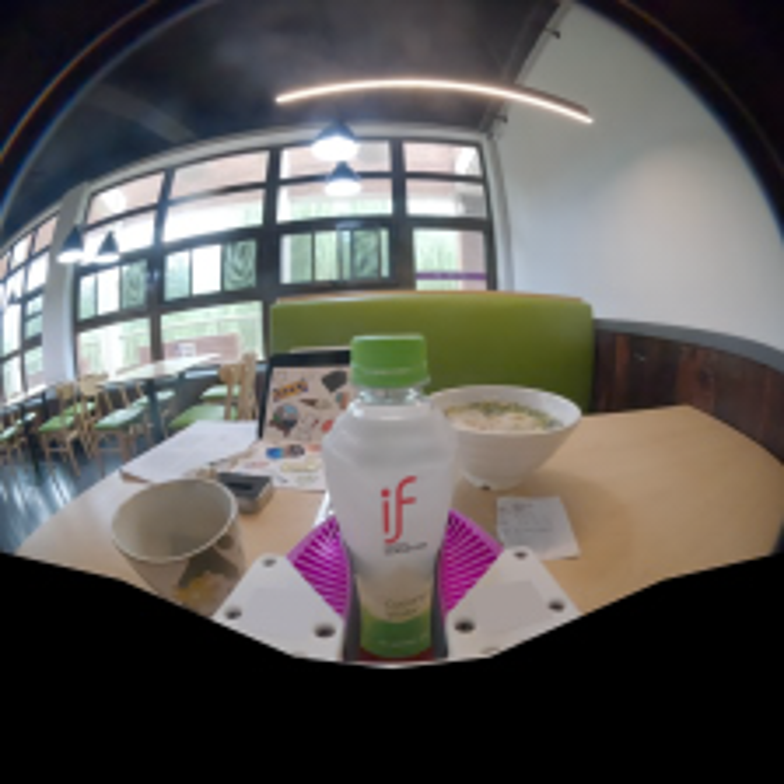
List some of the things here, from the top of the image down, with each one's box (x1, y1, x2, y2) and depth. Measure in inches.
1. green bench seat: [270, 290, 595, 410]; 42.6 in
2. wooden chair: [172, 354, 259, 430]; 76.1 in
3. white bowl: [430, 385, 581, 490]; 11.4 in
4. white paper sheet: [119, 420, 259, 483]; 19.8 in
5. small black device: [217, 472, 273, 514]; 12.7 in
6. paper cup: [112, 480, 245, 616]; 7.7 in
7. white paper receipt: [497, 497, 581, 560]; 10.6 in

